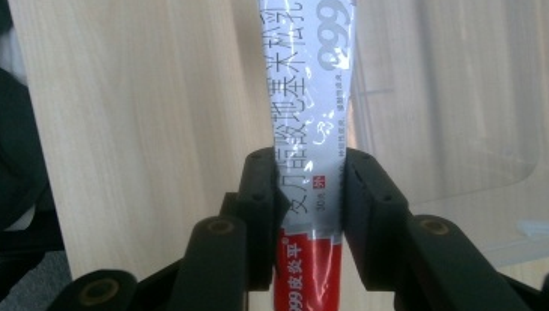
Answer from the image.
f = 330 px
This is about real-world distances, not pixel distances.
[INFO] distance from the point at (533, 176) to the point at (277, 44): 30.4cm.
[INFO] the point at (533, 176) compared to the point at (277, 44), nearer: The point at (277, 44).
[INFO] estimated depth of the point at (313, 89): 8.5cm.
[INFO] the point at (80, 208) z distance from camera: 25.3cm.
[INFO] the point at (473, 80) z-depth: 26.5cm.
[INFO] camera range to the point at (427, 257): 6.1cm.
